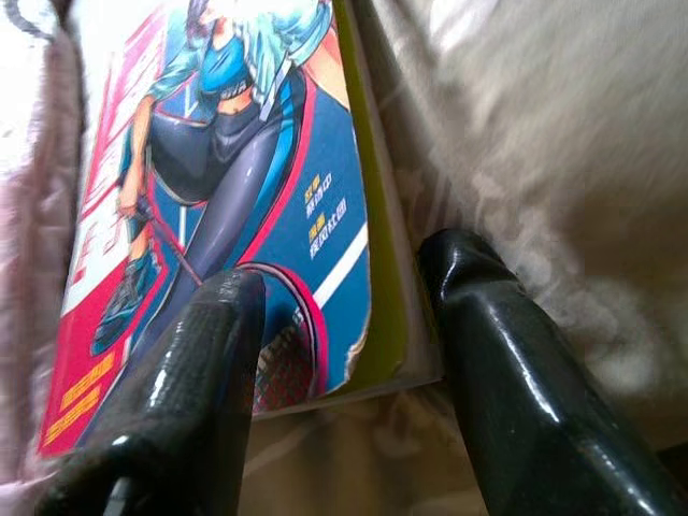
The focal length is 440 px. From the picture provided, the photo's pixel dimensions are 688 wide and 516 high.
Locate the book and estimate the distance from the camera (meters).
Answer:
(231, 203), 0.135 meters

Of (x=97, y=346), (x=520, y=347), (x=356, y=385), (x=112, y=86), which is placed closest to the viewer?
(x=520, y=347)

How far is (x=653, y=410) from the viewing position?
0.239ft

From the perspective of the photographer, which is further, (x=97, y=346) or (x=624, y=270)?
(x=97, y=346)

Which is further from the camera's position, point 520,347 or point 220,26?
point 220,26

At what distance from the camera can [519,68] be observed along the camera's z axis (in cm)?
8.2

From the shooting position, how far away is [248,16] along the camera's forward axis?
0.155 metres

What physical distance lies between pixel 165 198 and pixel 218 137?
0.033 m

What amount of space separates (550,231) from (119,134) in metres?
0.202

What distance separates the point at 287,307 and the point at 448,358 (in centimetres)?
4.0

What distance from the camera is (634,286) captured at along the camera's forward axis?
0.072 meters

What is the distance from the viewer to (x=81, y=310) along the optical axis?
0.170 metres

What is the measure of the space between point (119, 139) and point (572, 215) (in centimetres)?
20.3

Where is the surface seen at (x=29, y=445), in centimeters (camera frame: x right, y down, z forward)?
(-11.6, 7.1, 15.9)

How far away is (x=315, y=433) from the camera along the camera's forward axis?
106mm

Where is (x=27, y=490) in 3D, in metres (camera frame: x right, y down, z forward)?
(-0.109, 0.082, 0.149)

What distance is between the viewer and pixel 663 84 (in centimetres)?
6.6

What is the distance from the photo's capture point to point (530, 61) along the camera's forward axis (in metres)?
0.081
